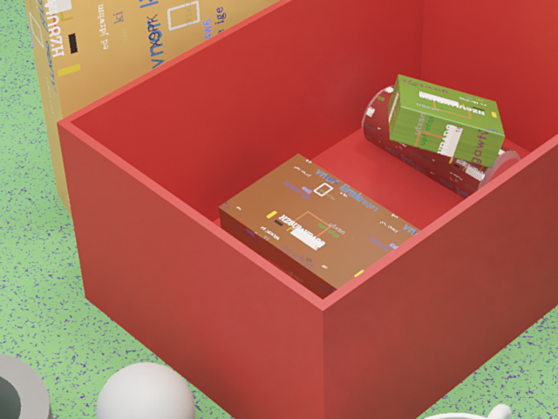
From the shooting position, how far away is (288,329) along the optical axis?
35.04 inches

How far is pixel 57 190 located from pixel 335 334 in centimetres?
40.0

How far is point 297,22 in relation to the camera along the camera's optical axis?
111.9 cm

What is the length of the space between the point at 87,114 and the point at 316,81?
240 mm

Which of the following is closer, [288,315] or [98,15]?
[288,315]

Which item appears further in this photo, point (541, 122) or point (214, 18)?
point (541, 122)

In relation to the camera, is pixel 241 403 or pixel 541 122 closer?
pixel 241 403

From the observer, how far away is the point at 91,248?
1.051m

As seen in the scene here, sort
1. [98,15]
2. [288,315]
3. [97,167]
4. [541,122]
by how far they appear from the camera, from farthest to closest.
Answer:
[541,122]
[98,15]
[97,167]
[288,315]

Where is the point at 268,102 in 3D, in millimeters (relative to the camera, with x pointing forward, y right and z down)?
(1141, -8, -85)

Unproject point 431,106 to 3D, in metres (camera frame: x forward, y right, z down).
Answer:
(1.099, 0.116, -0.079)

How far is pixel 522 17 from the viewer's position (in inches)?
45.22

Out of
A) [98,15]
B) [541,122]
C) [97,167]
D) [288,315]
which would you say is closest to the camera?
[288,315]

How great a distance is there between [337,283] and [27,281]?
0.252m

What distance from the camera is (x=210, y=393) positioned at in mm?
1019

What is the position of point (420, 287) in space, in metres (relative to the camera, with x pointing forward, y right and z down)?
(0.919, 0.090, 0.050)

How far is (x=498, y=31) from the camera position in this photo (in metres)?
1.177

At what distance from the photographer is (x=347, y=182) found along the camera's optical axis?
3.921ft

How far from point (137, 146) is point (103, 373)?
16.7 cm

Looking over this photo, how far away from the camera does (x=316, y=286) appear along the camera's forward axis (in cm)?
105.7

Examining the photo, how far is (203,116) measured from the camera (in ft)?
3.583

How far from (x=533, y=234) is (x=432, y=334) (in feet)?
0.345

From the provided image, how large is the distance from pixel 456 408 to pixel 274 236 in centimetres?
18.8
